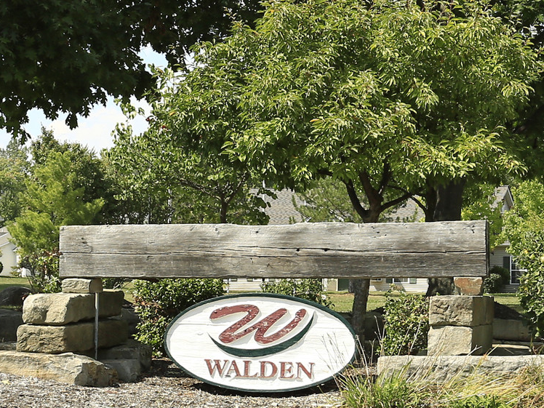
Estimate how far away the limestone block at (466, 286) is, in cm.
737.5
